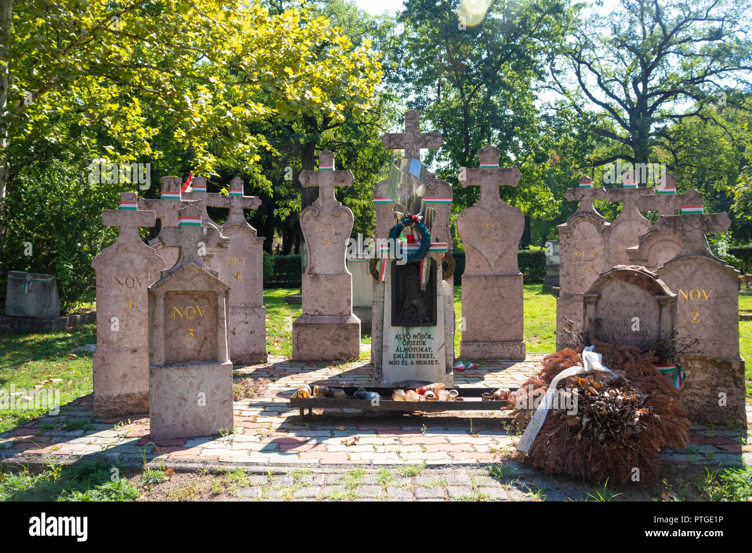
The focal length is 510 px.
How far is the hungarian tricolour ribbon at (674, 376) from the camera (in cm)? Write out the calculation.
Edges: (658, 364), (681, 388)
True size ≈ 33.5 cm
Size in the image = √((681 − 658)² + (388 − 364)²) = 33 px
Depth = focal length × true size ÷ size in the image = 510 × 33.5 ÷ 33 = 517.7 cm
